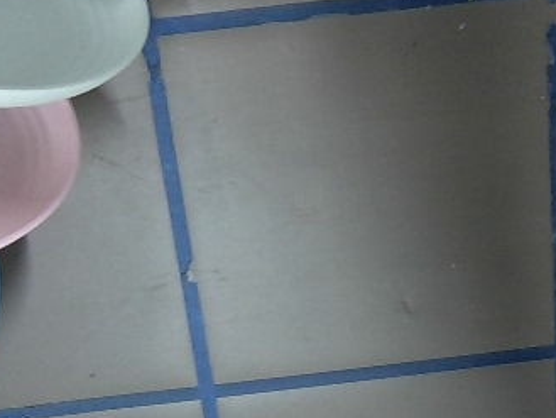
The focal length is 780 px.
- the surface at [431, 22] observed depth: 0.464 m
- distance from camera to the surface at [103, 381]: 0.523 m
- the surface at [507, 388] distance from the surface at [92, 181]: 0.307 m
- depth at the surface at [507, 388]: 0.528 m
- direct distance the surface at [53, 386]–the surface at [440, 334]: 0.259 m
